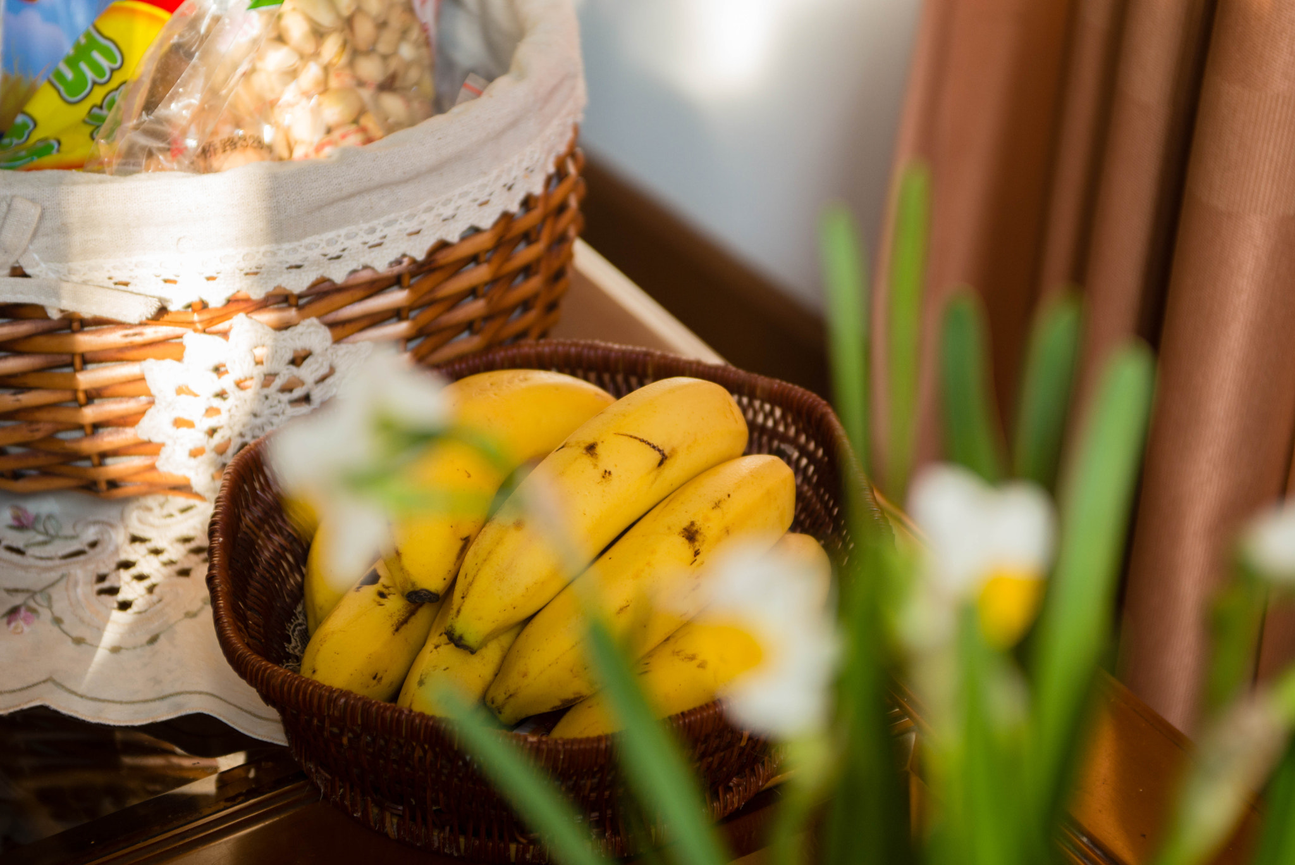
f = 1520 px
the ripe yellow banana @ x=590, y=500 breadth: 4.0 cm
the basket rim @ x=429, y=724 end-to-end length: 22.1 cm
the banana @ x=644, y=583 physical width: 3.8 cm
